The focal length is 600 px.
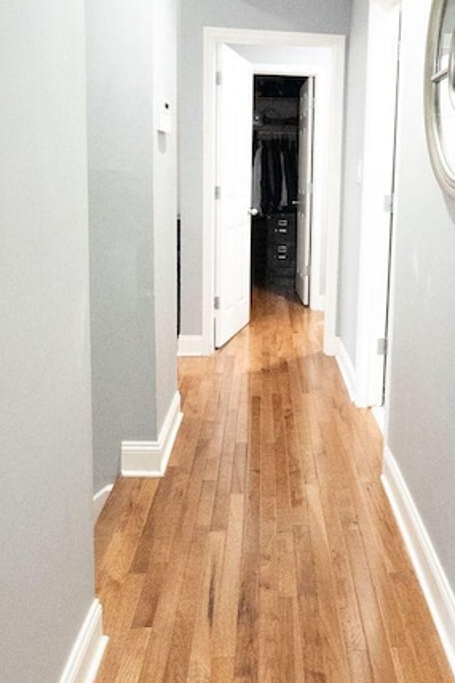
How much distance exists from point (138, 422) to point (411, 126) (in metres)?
1.59

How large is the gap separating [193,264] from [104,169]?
1.72 metres

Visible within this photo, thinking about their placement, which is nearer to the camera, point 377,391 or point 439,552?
point 439,552

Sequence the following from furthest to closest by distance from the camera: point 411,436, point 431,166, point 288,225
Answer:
point 288,225 > point 411,436 > point 431,166

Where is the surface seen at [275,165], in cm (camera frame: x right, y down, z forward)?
(56, -201, 654)

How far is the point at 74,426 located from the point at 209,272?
2.62 metres

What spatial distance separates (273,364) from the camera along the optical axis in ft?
13.1

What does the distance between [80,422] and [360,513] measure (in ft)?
4.07

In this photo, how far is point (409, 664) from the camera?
1661 millimetres

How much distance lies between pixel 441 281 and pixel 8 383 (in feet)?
3.84

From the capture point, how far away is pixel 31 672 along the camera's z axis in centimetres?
133

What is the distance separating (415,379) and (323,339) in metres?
2.38

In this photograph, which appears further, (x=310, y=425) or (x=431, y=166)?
(x=310, y=425)

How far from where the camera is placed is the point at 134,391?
8.41 feet

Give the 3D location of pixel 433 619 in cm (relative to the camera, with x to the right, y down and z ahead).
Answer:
(60, 78, 179)

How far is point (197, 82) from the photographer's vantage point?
146 inches

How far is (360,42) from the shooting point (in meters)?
3.15

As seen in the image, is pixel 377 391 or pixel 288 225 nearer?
pixel 377 391

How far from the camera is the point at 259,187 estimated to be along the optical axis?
6.61m

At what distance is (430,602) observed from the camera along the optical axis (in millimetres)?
1835

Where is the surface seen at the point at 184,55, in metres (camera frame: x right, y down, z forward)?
(-0.26, -1.83, 3.66)

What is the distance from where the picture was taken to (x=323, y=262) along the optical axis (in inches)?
197

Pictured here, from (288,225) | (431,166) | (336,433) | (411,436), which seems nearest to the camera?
(431,166)
